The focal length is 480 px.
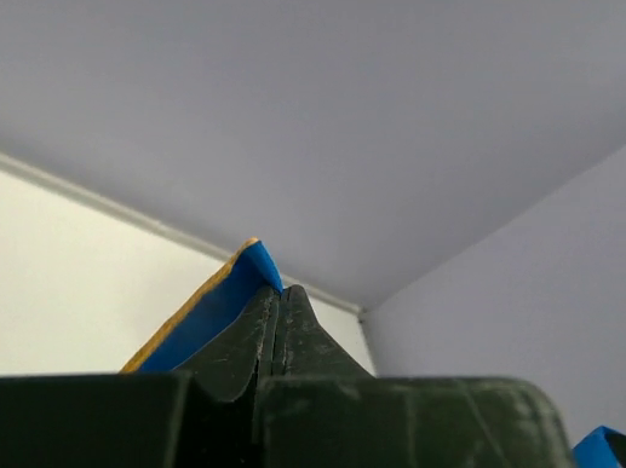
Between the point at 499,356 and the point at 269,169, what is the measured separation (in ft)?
1.77

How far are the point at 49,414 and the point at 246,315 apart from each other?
0.271 feet

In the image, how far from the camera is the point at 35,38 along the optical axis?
0.49m

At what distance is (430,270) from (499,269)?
0.479 feet

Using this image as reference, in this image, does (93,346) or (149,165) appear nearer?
(93,346)

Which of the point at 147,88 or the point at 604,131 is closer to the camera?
the point at 147,88

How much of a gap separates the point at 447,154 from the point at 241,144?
33.5cm

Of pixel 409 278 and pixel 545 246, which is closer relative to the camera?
pixel 545 246

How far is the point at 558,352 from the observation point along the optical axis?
0.80m

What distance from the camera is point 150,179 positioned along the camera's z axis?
2.195 ft

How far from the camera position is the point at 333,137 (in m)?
0.69

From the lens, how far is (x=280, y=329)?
4.11 inches

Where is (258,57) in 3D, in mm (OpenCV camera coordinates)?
(-66, -213, 572)

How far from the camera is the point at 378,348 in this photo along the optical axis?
1043 mm

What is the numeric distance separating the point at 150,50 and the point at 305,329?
52.0 cm

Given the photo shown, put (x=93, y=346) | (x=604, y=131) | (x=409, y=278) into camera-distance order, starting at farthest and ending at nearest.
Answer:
(x=409, y=278) > (x=604, y=131) > (x=93, y=346)

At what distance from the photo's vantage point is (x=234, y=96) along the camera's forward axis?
603 millimetres

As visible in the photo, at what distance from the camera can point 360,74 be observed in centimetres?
62.4

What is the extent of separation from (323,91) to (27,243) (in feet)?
1.34

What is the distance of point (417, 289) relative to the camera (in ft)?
3.38

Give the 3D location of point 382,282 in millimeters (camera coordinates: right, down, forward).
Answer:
(147, 104, 1015)

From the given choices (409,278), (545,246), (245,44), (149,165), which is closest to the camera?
(245,44)

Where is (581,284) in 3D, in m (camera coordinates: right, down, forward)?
(0.461, 0.087, 0.815)
